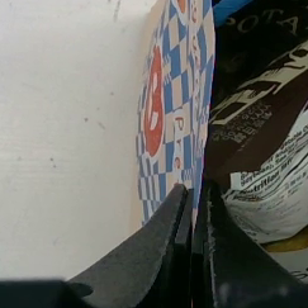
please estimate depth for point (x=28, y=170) 14.6 in.
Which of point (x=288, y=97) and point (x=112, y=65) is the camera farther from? Point (x=112, y=65).
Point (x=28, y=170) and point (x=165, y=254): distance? 11.5 in.
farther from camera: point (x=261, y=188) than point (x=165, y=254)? Yes.
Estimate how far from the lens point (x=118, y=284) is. 3.2 in.
